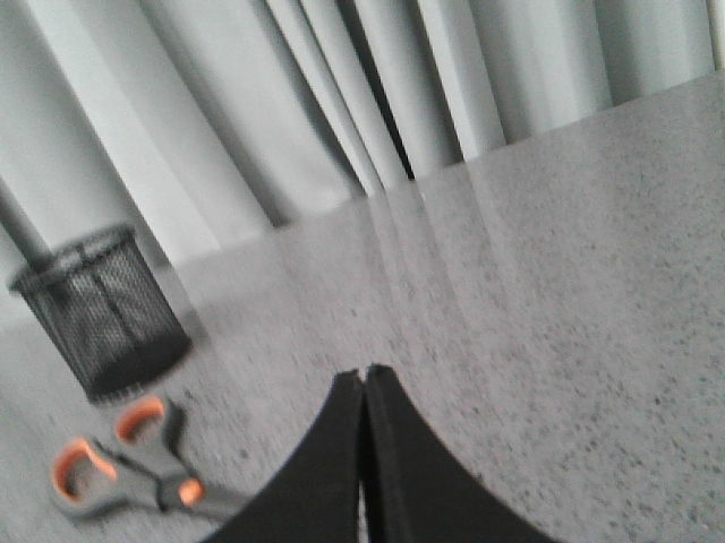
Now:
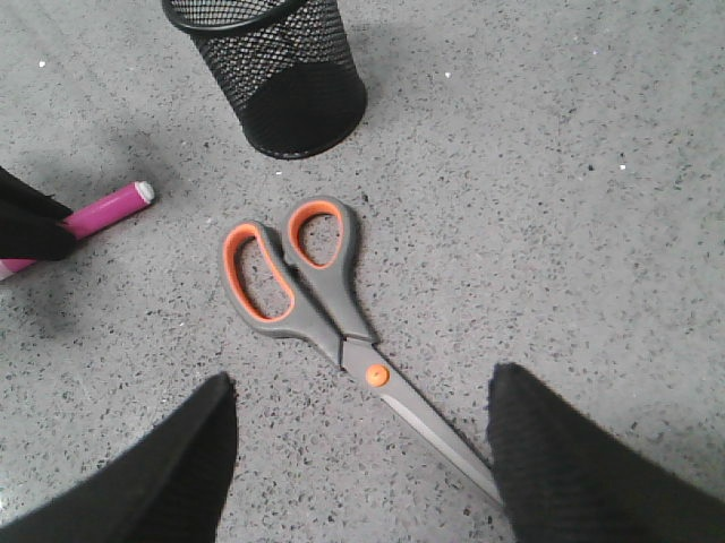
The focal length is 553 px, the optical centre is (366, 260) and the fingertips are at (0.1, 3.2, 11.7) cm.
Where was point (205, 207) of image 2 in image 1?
[37, 456]
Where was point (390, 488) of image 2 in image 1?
out of view
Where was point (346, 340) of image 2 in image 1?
[166, 485]
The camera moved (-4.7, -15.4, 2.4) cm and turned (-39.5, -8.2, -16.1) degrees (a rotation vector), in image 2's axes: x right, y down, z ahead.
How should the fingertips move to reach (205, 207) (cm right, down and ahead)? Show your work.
Same point in image 1: (37, 456)
Lens distortion: small
Without the rotation = (37, 456) rotated by (39.5, 8.2, 16.1) degrees = (138, -26)
Parallax in y = -26 - 207 = -233 px
Pixels from centre = -26 - 260 = -286 px
Depth = (focal length * move down - pixels from centre * move ahead) / parallax = (553 * (-15.4) - (-286) * 2.4) / (-233) = (-8516.2 - (-686.4)) / (-233) = -7829.8 / (-233) = 33.6 cm
Right of the camera = (x - centre x) * depth / focal length = (205 - 366) * 33.6 / 553 = -9.8 cm
Down from the camera = (y - centre y) * depth / focal length = (207 - 260) * 33.6 / 553 = -3.2 cm
From the fingertips = (right, down, depth) - fingertips = (-9.8, -3.2, 33.6) - (0.1, 3.2, 11.7) = (-9.9, -6.4, 21.9) cm
Would closing now pinch that exact spot? no
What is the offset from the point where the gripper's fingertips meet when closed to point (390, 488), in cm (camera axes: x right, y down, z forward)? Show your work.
Same point in image 1: out of view, so can't triangulate
Depth by eye ~ 23.1 cm
Right of the camera = (x - centre x) * depth / focal length = (390 - 366) * 23.1 / 553 = 1.0 cm
Down from the camera = (y - centre y) * depth / focal length = (488 - 260) * 23.1 / 553 = 9.5 cm
From the fingertips = (right, down, depth) - fingertips = (1.0, 9.5, 23.1) - (0.1, 3.2, 11.7) = (0.9, 6.3, 11.4) cm
Would closing now pinch that exact spot? no
